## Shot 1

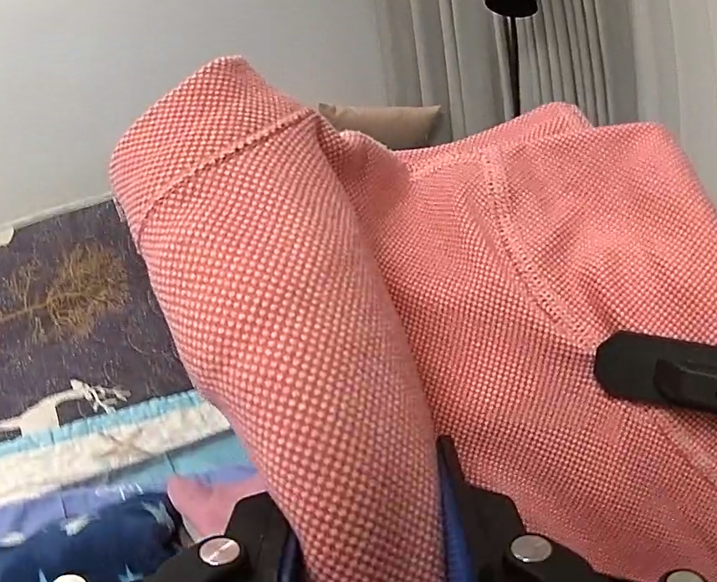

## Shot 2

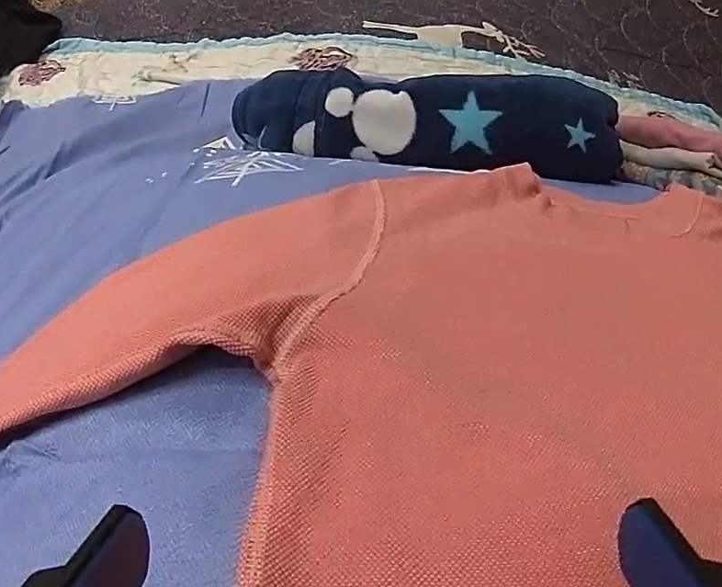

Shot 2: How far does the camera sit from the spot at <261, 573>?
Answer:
roughly 15.1 cm
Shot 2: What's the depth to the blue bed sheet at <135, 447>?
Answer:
roughly 20.1 cm
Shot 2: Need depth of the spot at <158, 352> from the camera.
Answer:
roughly 22.3 cm
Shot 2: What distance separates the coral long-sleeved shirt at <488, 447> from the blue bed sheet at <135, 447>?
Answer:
roughly 13.3 cm
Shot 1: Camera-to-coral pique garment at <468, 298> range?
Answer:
roughly 14.3 cm
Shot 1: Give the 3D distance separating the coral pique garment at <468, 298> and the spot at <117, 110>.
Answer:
roughly 134.2 cm
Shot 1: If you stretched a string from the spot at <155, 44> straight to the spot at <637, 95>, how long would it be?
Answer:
roughly 125.2 cm
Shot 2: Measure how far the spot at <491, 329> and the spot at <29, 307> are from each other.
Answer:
roughly 33.1 cm
